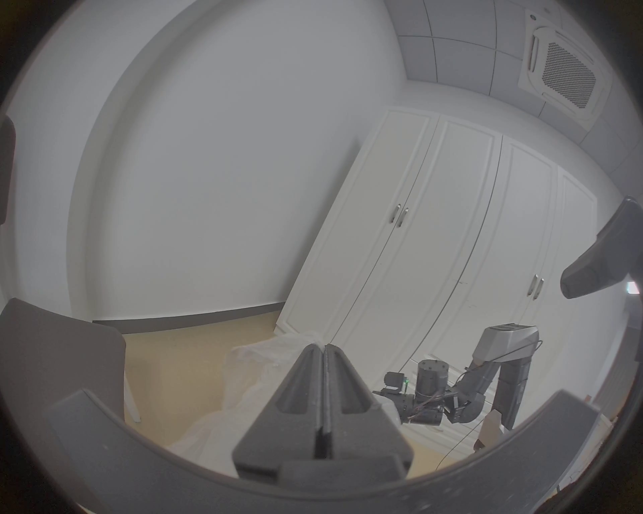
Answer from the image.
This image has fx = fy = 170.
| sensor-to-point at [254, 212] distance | 33.8 in. |
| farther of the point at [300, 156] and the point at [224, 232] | The point at [300, 156]. |
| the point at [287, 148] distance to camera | 31.6 in. |
